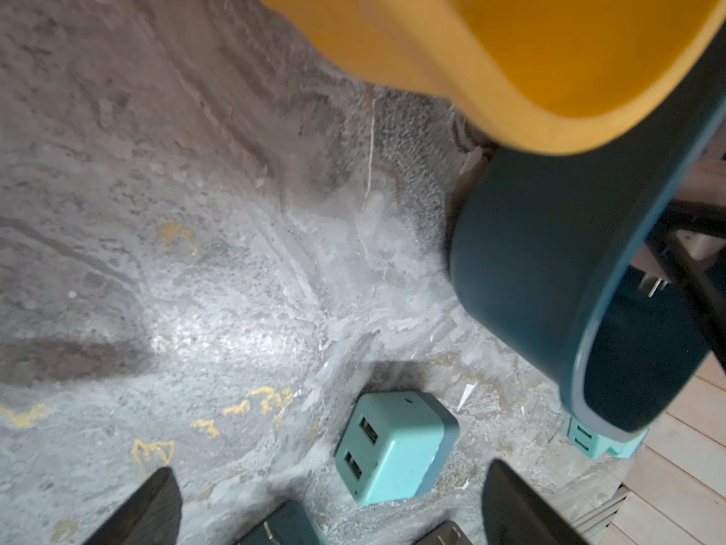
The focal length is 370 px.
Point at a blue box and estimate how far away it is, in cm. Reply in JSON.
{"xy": [400, 434], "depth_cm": 15.1}
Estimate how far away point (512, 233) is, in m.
0.123
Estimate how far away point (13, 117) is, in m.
0.077
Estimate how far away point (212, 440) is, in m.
0.135
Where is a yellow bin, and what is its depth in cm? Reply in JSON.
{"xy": [553, 31], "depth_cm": 9.1}
